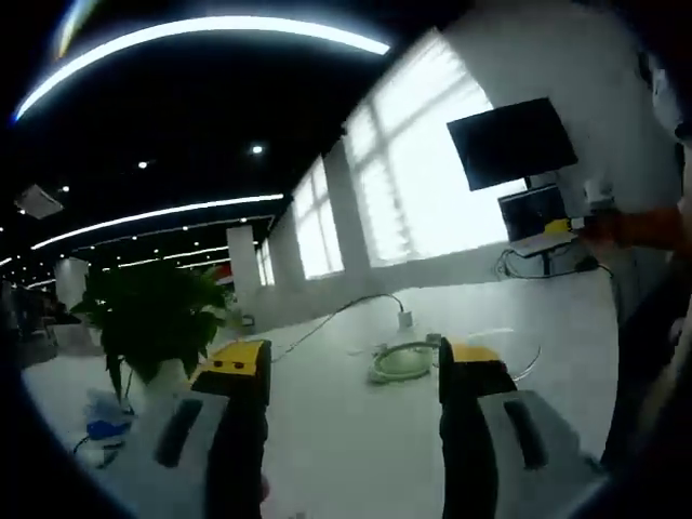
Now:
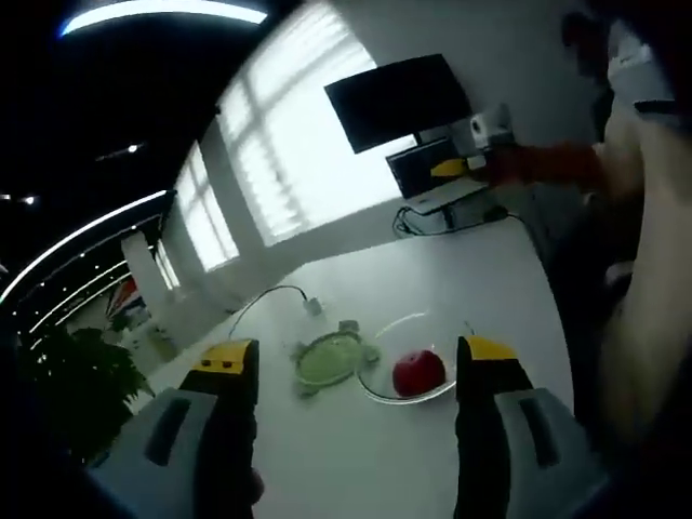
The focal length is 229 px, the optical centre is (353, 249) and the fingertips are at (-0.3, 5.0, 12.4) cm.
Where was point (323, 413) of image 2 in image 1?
[388, 400]
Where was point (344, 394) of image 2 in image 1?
[413, 388]
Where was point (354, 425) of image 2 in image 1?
[411, 413]
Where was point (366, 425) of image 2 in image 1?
[421, 415]
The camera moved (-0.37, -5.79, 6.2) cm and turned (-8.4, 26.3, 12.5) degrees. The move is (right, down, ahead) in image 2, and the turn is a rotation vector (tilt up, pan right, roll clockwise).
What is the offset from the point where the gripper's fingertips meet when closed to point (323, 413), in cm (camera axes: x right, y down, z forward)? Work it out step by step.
In image 1: (388, 400)
Lens distortion: too large to triangulate
Depth by eye: about 28.0 cm
Right of the camera: about -4.5 cm
Down from the camera: about 25.0 cm
Offset = (right, down, depth) - fingertips = (-4.5, 25.0, 28.0) - (-0.3, 5.0, 12.4) = (-4.2, 20.0, 15.6) cm
Between the fingers? no
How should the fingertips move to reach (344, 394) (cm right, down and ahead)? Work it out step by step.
In image 1: (413, 388)
Lens distortion: too large to triangulate
Depth by eye: about 31.0 cm
Right of the camera: about -1.5 cm
Down from the camera: about 22.9 cm
Offset = (right, down, depth) - fingertips = (-1.5, 22.9, 31.0) - (-0.3, 5.0, 12.4) = (-1.2, 17.9, 18.6) cm
Between the fingers? no
